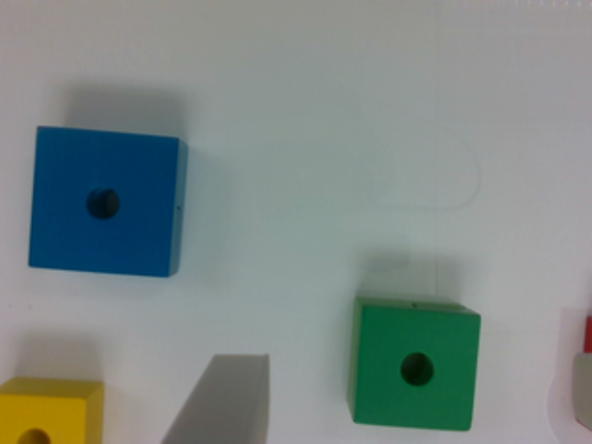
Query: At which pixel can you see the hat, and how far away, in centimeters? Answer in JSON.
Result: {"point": null, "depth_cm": null}
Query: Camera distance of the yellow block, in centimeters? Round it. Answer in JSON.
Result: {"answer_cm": 27}
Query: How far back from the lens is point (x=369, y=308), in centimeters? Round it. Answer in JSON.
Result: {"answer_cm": 27}
